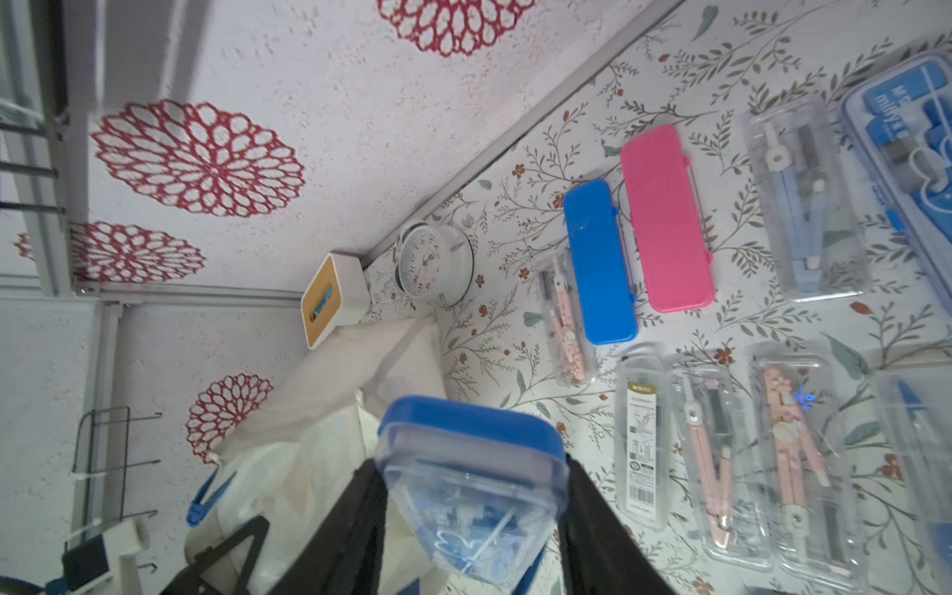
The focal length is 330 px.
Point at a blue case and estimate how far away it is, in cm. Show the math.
Location: (606, 296)
Endpoints: (585, 184), (615, 343)
Size in the image = √((615 − 585)² + (343 − 184)²) = 162 px
True size ≈ 16.0 cm
Distance from the camera = focal length × true size ÷ size in the image = 330 × 16.0 ÷ 162 = 32.6 cm
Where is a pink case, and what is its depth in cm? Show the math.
Location: (676, 257)
Endpoints: (647, 132), (686, 309)
Size in the image = √((686 − 647)² + (309 − 132)²) = 181 px
True size ≈ 16.0 cm
Distance from the camera = focal length × true size ÷ size in the image = 330 × 16.0 ÷ 181 = 29.2 cm
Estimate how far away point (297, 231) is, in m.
0.60
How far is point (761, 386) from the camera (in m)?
0.26
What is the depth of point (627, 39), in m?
0.38
